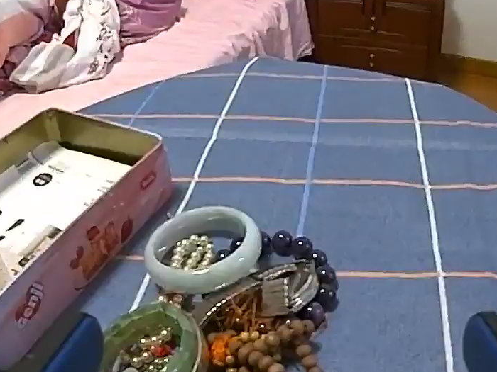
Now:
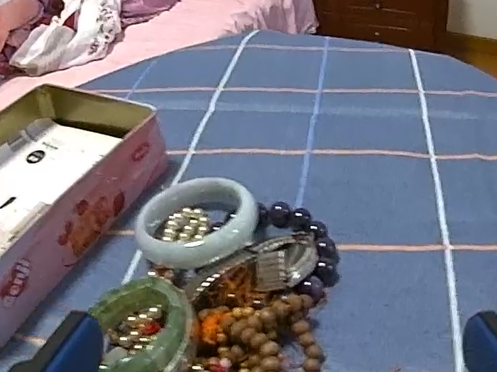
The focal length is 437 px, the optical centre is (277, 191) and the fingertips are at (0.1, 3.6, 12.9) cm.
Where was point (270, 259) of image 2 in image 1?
[274, 286]
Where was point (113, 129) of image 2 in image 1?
[118, 154]
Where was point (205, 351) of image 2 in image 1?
out of view
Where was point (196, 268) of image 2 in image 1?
[203, 293]
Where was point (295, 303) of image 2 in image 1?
[298, 328]
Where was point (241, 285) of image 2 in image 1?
[247, 311]
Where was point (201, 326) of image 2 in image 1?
[210, 349]
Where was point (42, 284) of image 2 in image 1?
[54, 306]
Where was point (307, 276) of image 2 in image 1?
[309, 302]
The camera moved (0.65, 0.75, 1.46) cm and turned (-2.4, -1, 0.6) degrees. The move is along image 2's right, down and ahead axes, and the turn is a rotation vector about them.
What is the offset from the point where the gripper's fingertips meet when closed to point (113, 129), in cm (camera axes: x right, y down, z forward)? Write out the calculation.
Match in image 1: (118, 154)
Lens distortion: too large to triangulate
Estimated depth ≈ 34.2 cm
Right of the camera ≈ -13.6 cm
Down from the camera ≈ -5.2 cm
Offset = (right, down, depth) - fingertips = (-13.6, -5.2, 34.2) - (0.1, 3.6, 12.9) = (-13.7, -8.8, 21.3) cm
Is that point where the fingertips would close? no
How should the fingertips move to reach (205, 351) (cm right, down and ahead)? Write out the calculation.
Match in image 1: out of view, so can't triangulate
Estimated depth ≈ 19.3 cm
Right of the camera ≈ -3.4 cm
Down from the camera ≈ 7.5 cm
Offset = (right, down, depth) - fingertips = (-3.4, 7.5, 19.3) - (0.1, 3.6, 12.9) = (-3.5, 3.9, 6.4) cm
Is that point where the fingertips would close? no
